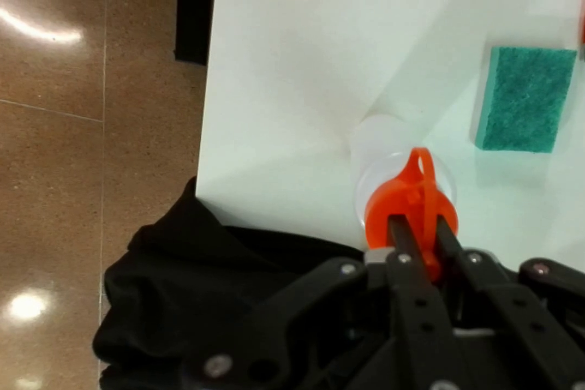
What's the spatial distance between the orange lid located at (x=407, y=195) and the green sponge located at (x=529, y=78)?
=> The orange lid located at (x=407, y=195) and the green sponge located at (x=529, y=78) sit about 0.214 meters from each other.
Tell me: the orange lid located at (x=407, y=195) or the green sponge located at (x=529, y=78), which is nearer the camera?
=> Between the orange lid located at (x=407, y=195) and the green sponge located at (x=529, y=78), the one closer to the camera is the orange lid.
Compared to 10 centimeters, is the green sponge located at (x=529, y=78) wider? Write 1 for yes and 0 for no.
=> 0
